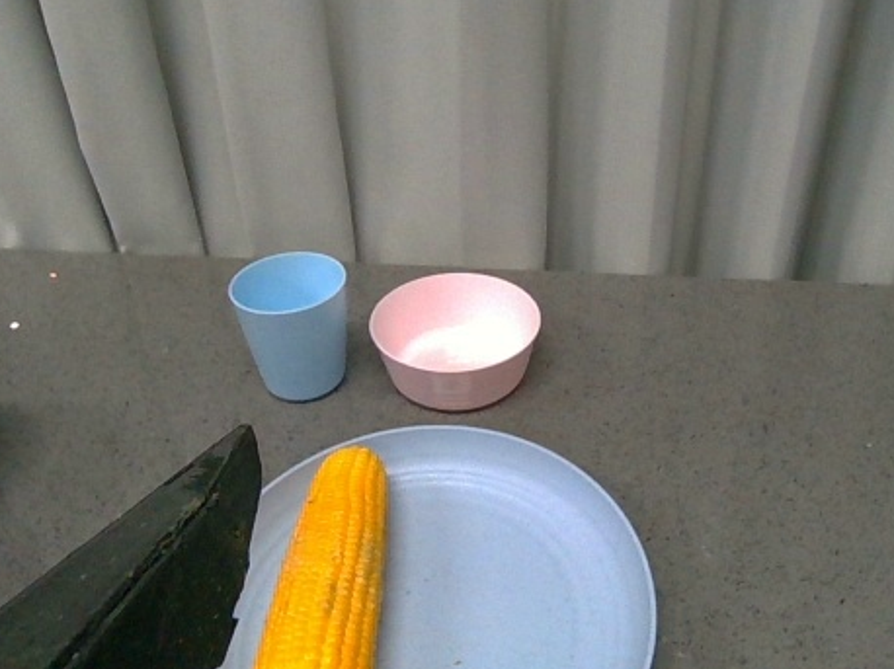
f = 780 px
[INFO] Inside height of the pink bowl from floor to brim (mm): 43
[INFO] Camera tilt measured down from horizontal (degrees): 35
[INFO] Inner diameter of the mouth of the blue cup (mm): 70
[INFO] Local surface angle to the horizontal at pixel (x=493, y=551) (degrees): 1
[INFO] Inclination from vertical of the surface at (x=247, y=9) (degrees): 3
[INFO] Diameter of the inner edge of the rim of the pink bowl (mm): 112
